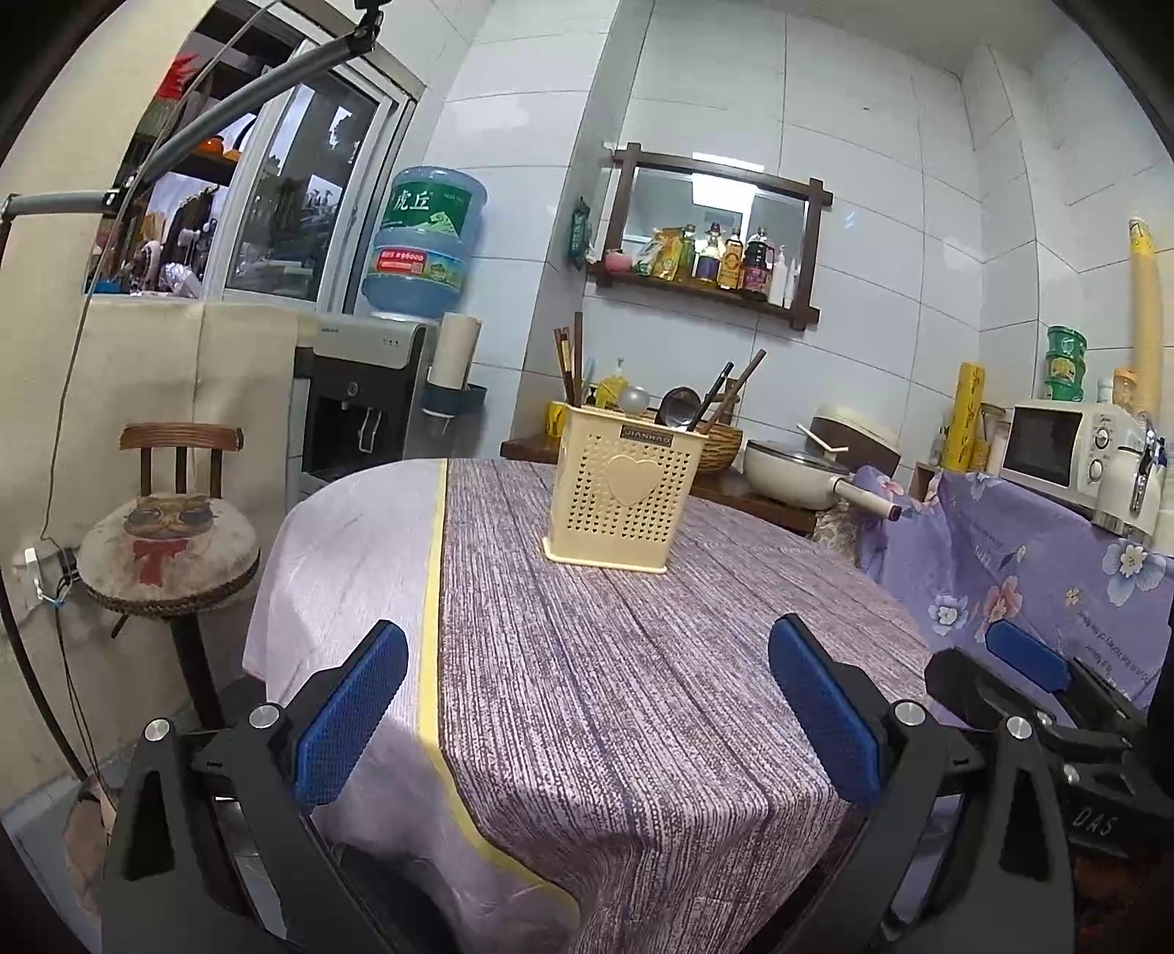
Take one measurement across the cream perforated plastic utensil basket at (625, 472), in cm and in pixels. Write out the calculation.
Actual span ≈ 13.3 cm
Edges: (555, 480), (682, 507)
Span in pixels = √((682 − 555)² + (507 − 480)²) = 130 px
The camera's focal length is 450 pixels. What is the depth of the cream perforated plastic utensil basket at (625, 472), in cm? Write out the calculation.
Distance = focal length × actual span ÷ span in pixels = 450 × 13.3 ÷ 130 = 46.0 cm
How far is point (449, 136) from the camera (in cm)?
102.1
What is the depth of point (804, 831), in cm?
18.4
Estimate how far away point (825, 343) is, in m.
1.28
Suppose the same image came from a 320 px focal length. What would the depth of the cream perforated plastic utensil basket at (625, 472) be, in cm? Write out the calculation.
Distance = focal length × actual span ÷ span in pixels = 320 × 13.3 ÷ 130 = 32.7 cm
